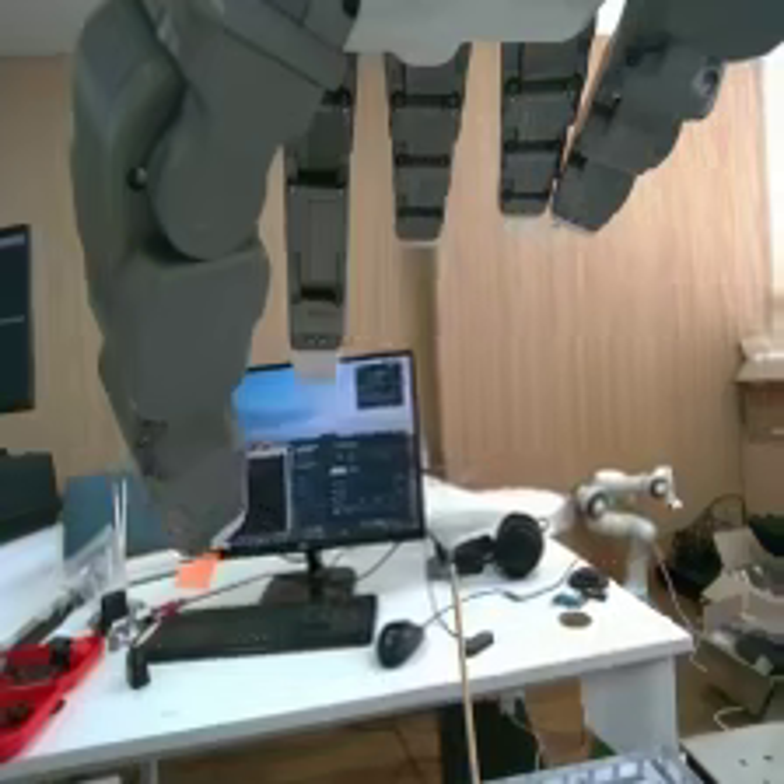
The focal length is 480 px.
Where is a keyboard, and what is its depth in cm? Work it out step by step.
Pixel: (257, 631)
Edges: (148, 639), (371, 620)
Span in the image = √((371 − 148)² + (639 − 620)²) = 224 px
Physical span ≈ 42.9 cm
Depth = focal length × physical span ÷ span in the image = 480 × 42.9 ÷ 224 = 91.9 cm
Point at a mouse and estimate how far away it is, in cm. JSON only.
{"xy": [397, 642], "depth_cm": 78.4}
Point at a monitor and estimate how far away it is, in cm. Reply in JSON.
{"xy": [337, 460], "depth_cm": 108.7}
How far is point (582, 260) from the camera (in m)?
2.790
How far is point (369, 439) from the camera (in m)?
1.089
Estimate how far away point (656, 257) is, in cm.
288.3
